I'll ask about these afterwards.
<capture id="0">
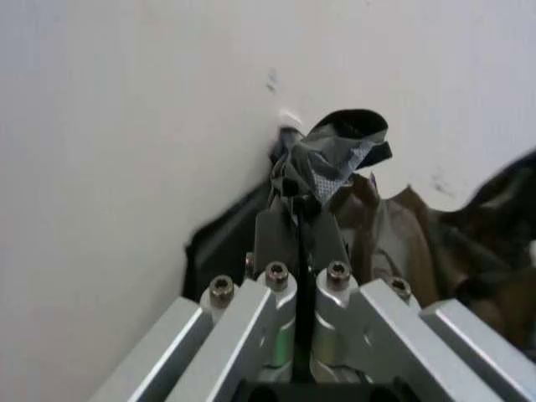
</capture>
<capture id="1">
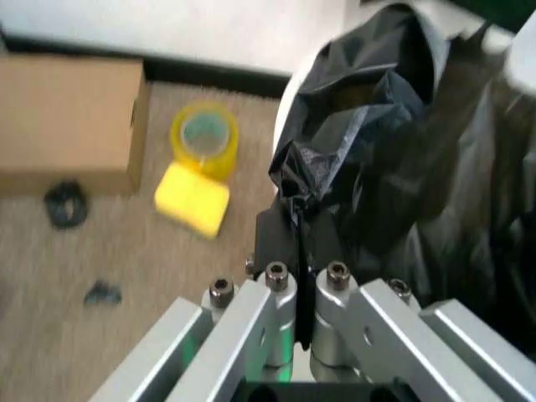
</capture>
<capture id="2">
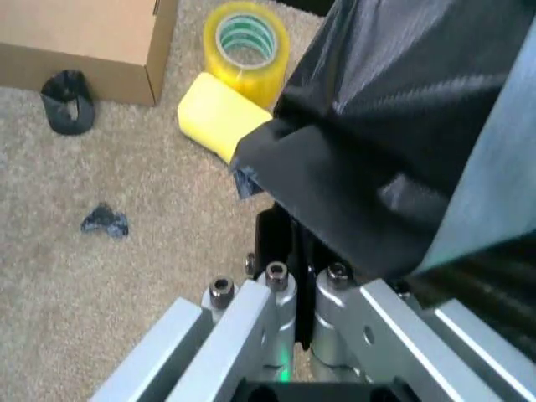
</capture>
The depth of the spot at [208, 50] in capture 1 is 536 millimetres.
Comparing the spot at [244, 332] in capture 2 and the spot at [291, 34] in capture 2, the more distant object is the spot at [291, 34] in capture 2.
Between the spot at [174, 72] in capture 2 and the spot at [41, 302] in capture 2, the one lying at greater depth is the spot at [174, 72] in capture 2.
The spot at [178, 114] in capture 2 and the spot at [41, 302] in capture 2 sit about 208 millimetres from each other.
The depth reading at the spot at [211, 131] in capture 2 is 340 millimetres.
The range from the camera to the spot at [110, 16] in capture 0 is 339 millimetres.
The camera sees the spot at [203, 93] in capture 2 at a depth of 350 millimetres.
